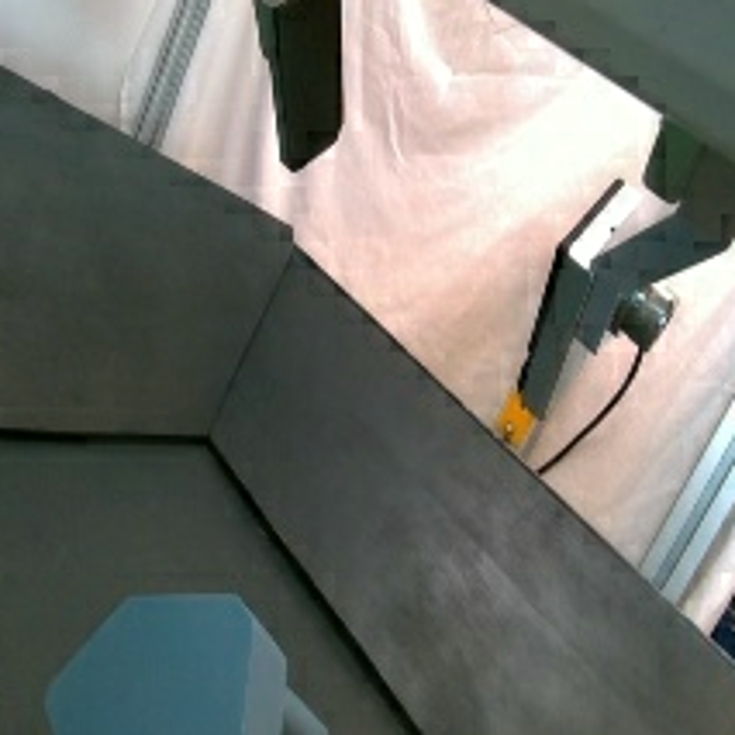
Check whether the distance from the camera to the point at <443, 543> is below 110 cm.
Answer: Yes
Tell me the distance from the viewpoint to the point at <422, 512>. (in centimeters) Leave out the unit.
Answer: 48.1
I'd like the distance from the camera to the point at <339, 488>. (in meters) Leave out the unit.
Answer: 0.496
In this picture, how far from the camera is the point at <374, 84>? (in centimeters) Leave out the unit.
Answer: 78.6
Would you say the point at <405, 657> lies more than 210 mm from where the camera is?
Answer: Yes
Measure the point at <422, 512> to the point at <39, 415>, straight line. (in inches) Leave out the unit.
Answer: 12.2
